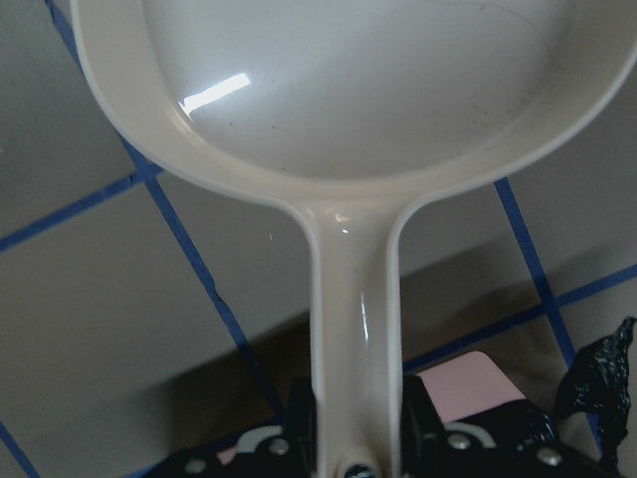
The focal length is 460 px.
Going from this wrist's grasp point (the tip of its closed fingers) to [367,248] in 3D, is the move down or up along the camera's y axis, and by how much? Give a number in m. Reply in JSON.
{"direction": "up", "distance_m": 0.054}

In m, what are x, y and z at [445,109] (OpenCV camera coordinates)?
(0.059, -0.062, 0.220)

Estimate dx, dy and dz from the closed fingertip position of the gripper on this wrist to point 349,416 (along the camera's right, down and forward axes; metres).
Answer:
(-0.002, 0.003, -0.003)

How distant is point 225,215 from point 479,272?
0.193 metres

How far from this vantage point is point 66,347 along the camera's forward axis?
386 millimetres

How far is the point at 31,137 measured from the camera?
344 mm

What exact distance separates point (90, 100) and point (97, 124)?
0.70 inches

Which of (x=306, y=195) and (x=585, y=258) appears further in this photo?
(x=585, y=258)

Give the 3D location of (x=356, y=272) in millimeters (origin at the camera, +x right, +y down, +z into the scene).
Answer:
(13, 12, 166)

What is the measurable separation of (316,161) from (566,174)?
0.198 metres

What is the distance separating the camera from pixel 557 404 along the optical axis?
14.06 inches

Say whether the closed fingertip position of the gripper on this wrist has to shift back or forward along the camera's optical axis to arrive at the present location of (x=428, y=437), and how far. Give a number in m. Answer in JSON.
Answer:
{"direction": "back", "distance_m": 0.041}

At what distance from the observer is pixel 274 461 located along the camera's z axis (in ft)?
0.354

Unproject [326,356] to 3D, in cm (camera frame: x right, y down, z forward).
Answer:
(0.2, 4.0, 16.0)

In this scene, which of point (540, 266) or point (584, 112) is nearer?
point (584, 112)

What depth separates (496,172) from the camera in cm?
16.8

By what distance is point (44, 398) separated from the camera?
0.400 meters

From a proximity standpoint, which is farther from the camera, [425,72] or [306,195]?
[425,72]

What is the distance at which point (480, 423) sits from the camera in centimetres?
32.1

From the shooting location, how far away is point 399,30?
0.224 meters

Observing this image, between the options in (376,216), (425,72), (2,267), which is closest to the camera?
(376,216)

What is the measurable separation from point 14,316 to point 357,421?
35.0cm

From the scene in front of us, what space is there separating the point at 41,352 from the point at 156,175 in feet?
0.615

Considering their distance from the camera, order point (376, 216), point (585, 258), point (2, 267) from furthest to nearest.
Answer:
point (2, 267) → point (585, 258) → point (376, 216)

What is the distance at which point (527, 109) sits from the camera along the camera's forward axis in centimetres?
21.1

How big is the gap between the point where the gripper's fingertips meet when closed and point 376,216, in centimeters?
6.7

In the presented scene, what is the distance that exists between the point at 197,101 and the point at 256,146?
0.119 ft
